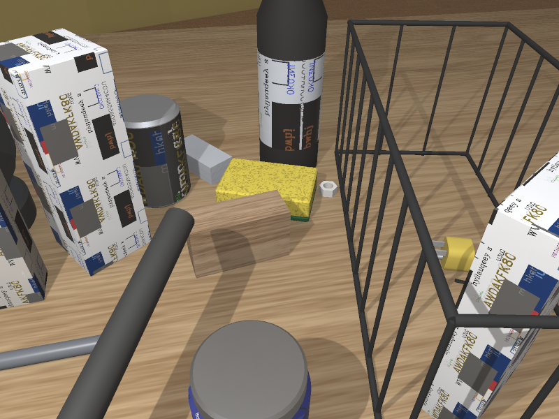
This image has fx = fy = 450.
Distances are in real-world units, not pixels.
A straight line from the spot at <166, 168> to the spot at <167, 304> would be 15 centimeters long.
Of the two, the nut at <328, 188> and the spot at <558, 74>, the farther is the spot at <558, 74>.
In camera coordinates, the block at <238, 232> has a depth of 42 centimeters.
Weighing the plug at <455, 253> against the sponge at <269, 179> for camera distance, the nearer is the plug.
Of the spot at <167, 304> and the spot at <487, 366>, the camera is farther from the spot at <167, 304>.
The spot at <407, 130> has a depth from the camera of 66 centimeters.
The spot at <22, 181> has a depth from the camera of 50 centimeters.
